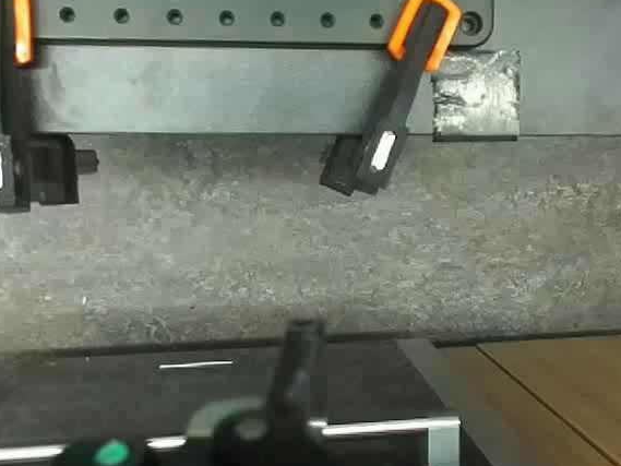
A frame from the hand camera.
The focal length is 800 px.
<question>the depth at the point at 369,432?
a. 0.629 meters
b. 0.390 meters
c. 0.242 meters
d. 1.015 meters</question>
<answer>a</answer>
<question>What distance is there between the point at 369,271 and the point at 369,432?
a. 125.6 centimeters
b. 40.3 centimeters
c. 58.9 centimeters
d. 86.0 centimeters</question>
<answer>c</answer>
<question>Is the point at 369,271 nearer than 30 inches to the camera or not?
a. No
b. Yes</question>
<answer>a</answer>
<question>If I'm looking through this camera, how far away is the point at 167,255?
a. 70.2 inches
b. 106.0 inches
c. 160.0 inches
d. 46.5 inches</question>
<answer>d</answer>
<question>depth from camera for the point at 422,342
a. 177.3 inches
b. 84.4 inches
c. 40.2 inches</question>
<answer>c</answer>
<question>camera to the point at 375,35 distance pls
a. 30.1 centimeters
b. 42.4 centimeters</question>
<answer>b</answer>
